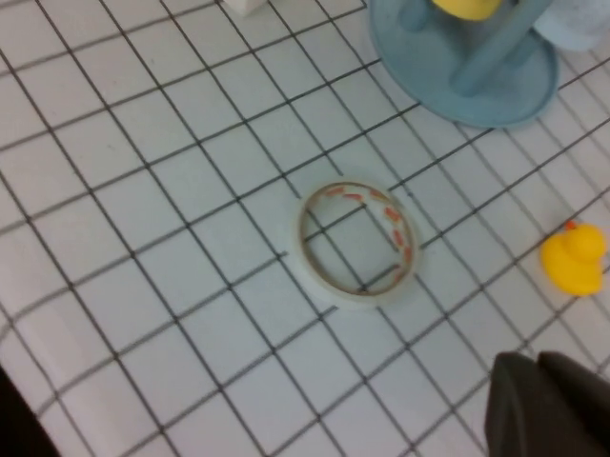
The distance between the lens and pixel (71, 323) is 32 centimetres.
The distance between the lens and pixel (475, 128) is 45 centimetres.
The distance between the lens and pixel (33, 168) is 34 centimetres.
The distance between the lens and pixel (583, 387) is 10 centimetres.
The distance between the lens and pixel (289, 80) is 42 centimetres.
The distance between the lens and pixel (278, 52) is 43 centimetres.
